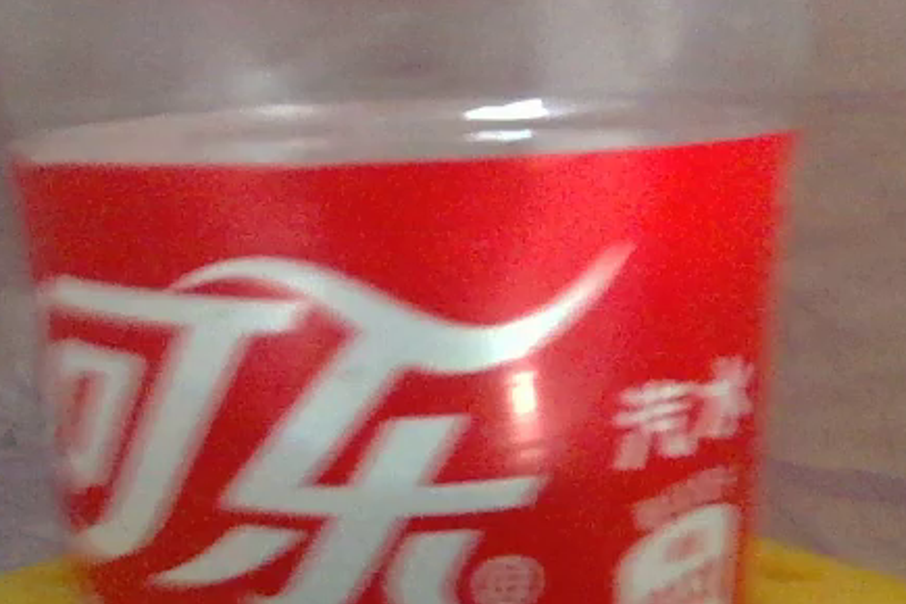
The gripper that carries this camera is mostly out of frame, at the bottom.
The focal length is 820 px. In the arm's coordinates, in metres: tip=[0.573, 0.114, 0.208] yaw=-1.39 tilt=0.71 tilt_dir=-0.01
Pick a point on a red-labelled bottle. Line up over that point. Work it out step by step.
Red-labelled bottle: at (407, 459)
Where the gripper would land: (425, 579)
Gap right in the picture ≈ -0.008 m
Gap up in the picture ≈ 0.013 m
Picture right, in the arm's axes = (cos(yaw), sin(yaw)) = (cos(-1.39), sin(-1.39)) = (0.180, -0.984)
Picture up, in the arm's axes = (-sin(yaw), cos(yaw)) = (0.984, 0.180)
Move = gap right × picture right + gap up × picture up = -0.008 × (0.180, -0.984) + 0.013 × (0.984, 0.180) = (0.011, 0.010) m
Target = tip + move = (0.573, 0.114) + (0.011, 0.010) = (0.584, 0.124) m
Distance to move = √(0.011² + 0.010²) = 0.015 m
Lined up already (within 0.02 m)? 0.015 < 0.02, so yes
